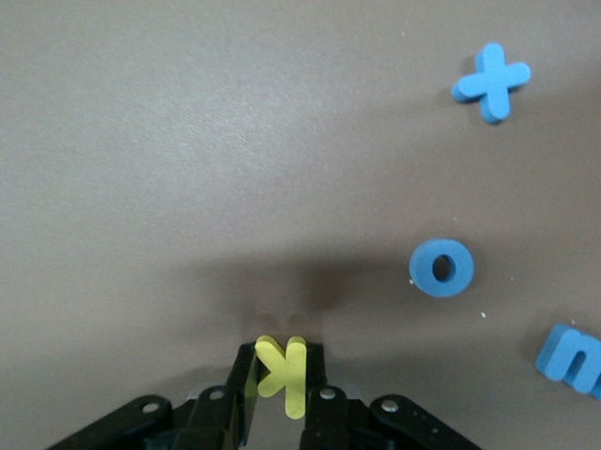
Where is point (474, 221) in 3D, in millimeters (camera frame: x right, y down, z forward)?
(74, -3, 156)

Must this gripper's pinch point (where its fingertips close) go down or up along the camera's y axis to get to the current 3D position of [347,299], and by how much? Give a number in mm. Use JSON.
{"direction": "up", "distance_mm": 32}

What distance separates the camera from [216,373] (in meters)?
0.159

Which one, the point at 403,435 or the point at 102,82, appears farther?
the point at 102,82

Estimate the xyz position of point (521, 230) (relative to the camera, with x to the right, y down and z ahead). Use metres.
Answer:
(0.095, 0.000, 0.156)

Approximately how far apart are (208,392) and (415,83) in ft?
0.465

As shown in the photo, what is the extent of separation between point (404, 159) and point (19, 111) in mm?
161

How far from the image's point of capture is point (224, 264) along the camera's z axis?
15.5 cm

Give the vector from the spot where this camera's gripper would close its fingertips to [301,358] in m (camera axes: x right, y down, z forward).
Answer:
(0.010, -0.009, -0.014)

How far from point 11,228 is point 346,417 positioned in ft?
0.505

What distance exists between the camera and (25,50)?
5.77 inches

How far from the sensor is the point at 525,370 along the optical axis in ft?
0.531

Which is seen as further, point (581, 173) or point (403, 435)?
point (581, 173)

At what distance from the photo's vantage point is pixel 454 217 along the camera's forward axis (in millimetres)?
155

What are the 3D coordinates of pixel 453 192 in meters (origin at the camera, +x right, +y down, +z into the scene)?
(0.064, -0.016, 0.155)

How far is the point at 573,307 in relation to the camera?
160 millimetres

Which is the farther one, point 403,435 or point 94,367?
point 94,367

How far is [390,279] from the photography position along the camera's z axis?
15.7cm

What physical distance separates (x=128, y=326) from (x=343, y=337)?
9.3cm

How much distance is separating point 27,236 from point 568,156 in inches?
9.16

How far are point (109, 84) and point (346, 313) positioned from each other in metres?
0.138

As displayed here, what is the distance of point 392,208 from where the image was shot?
0.155 m

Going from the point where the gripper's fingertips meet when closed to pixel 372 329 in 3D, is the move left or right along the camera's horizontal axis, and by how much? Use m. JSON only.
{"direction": "right", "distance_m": 0.040}

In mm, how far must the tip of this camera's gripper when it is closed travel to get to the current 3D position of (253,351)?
19

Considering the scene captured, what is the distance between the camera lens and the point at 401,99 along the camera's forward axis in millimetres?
151
